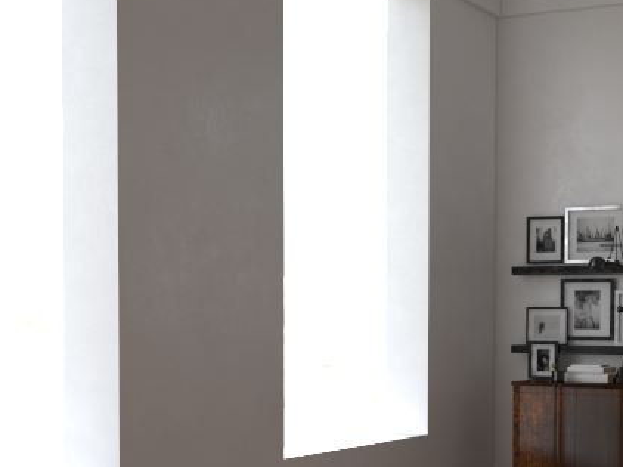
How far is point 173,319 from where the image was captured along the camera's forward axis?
592cm

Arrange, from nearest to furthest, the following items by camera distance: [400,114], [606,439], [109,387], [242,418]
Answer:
[109,387] < [242,418] < [606,439] < [400,114]

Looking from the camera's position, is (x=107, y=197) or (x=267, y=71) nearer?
(x=107, y=197)

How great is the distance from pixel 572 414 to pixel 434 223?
146cm

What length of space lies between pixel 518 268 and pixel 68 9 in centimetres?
391

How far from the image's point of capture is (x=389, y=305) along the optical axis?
8231 mm

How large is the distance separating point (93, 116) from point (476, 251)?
12.0ft

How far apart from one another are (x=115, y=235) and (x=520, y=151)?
13.2 feet

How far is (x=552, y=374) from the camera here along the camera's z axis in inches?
318

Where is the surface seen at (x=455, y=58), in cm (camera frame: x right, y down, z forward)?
(93, -111, 851)

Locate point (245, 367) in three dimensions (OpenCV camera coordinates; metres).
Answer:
(-0.32, 0.65, 6.39)

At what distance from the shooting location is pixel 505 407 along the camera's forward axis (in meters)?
8.85

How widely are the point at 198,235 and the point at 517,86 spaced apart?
3581mm

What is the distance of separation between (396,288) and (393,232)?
351mm

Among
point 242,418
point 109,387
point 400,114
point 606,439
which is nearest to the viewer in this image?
point 109,387

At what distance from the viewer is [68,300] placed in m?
5.75

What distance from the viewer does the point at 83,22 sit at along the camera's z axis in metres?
5.78

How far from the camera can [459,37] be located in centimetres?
857

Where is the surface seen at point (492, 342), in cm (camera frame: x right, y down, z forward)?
(124, 74, 891)

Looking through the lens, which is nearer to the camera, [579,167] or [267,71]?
[267,71]

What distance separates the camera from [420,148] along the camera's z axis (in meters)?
8.18

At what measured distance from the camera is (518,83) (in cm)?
896
